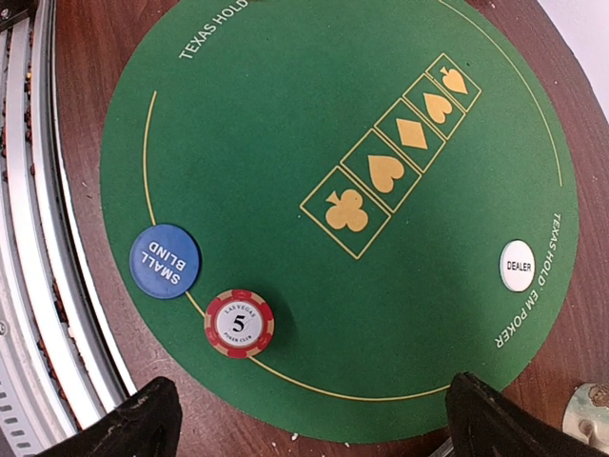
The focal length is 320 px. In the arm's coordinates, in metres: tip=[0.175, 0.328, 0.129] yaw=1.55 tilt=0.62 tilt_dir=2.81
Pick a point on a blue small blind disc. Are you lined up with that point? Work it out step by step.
Blue small blind disc: at (165, 259)
Where the gripper would land if lowered vertically: (276, 341)
Gap right in the image ~ -0.074 m
Gap up in the image ~ 0.052 m
Image right, in the arm's axes = (cos(yaw), sin(yaw)) = (cos(1.55), sin(1.55)) = (0.021, 1.000)
Image up, in the arm's axes = (-sin(yaw), cos(yaw)) = (-1.000, 0.021)
Move = gap right * image right + gap up * image up = -0.074 * (0.021, 1.000) + 0.052 * (-1.000, 0.021) = (-0.054, -0.073) m
Goal = tip + move = (0.175, 0.328) + (-0.054, -0.073) = (0.121, 0.255) m
Distance to move = sqrt((-0.054)**2 + (-0.073)**2) = 0.091 m
Lined up (within 0.02 m)? 0.091 >= 0.02, so no
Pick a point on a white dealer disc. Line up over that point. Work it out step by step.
White dealer disc: at (517, 265)
Where the gripper would land if lowered vertically: (276, 341)
Gap right in the image ~ 0.217 m
Gap up in the image ~ 0.046 m
Image right, in the arm's axes = (cos(yaw), sin(yaw)) = (cos(1.55), sin(1.55)) = (0.021, 1.000)
Image up, in the arm's axes = (-sin(yaw), cos(yaw)) = (-1.000, 0.021)
Move = gap right * image right + gap up * image up = 0.217 * (0.021, 1.000) + 0.046 * (-1.000, 0.021) = (-0.041, 0.218) m
Goal = tip + move = (0.175, 0.328) + (-0.041, 0.218) = (0.134, 0.546) m
Distance to move = sqrt((-0.041)**2 + 0.218**2) = 0.222 m
Lined up already (within 0.02 m)? 0.222 >= 0.02, so no
